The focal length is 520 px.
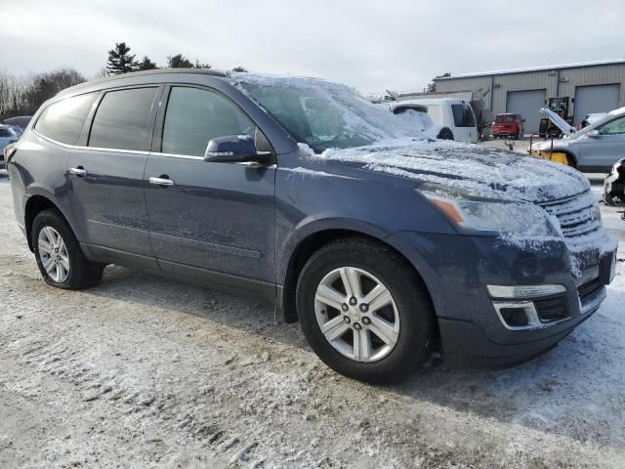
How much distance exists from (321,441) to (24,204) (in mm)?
3559

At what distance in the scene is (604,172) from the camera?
35.7 feet

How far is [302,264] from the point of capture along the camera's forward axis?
2.96 meters

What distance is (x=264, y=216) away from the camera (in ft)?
9.68

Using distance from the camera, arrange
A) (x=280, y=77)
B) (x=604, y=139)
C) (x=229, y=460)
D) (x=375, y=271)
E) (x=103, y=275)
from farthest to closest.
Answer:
(x=604, y=139) → (x=103, y=275) → (x=280, y=77) → (x=375, y=271) → (x=229, y=460)

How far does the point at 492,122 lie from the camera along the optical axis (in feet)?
129

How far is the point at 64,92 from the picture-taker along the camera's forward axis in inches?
178

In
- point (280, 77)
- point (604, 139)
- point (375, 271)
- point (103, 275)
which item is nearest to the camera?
point (375, 271)

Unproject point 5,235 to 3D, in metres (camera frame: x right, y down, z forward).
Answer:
(-3.89, 0.02, 6.64)

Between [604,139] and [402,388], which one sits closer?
[402,388]

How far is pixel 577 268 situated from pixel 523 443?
85cm

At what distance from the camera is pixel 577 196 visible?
109 inches

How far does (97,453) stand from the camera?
2.22 meters

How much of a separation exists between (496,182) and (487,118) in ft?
137

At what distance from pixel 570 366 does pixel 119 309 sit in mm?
3063

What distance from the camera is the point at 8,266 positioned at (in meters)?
5.22

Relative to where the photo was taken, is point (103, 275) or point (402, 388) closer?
point (402, 388)

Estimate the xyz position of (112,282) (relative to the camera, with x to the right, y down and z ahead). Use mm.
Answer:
(-1766, 428, 4633)

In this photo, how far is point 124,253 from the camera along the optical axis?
3820mm

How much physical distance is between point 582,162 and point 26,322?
1085 cm

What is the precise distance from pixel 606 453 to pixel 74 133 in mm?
4030

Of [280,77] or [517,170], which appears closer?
[517,170]

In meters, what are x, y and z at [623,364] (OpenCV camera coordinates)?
(1.69, 0.71, 2.85)
